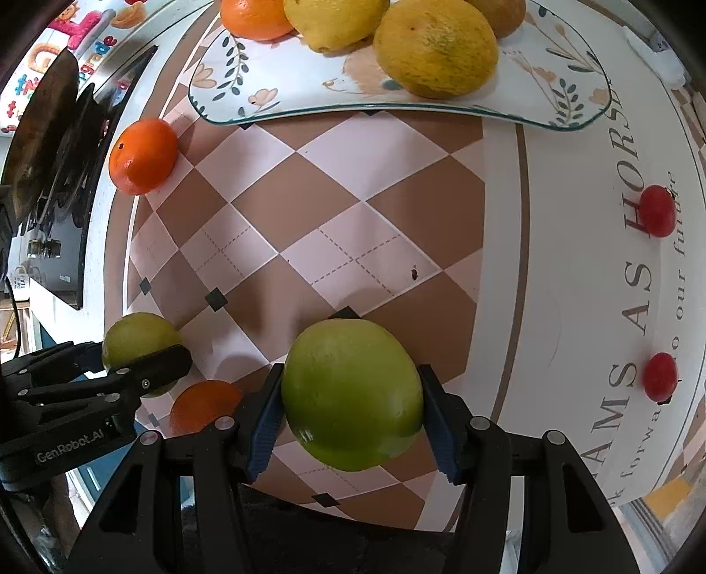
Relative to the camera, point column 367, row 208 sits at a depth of 12.8 centimeters.
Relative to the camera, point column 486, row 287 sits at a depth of 11.6 centimeters.
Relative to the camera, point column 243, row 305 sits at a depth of 14.7 centimeters.
